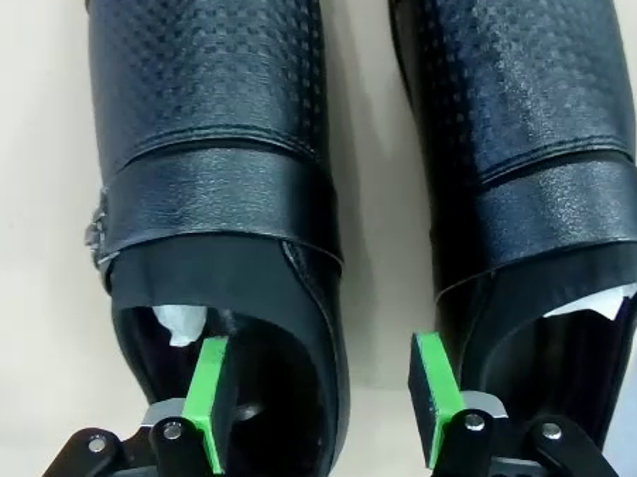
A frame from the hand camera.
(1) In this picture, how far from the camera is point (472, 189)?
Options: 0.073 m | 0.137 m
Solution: 0.137 m
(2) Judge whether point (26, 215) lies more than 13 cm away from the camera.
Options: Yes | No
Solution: Yes
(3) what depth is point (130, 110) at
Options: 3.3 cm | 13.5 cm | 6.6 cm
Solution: 13.5 cm
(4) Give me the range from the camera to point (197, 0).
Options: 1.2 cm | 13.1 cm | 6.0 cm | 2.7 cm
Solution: 13.1 cm
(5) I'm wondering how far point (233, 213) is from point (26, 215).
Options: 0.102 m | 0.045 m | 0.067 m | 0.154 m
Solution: 0.154 m
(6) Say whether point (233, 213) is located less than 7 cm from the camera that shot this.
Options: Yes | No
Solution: No
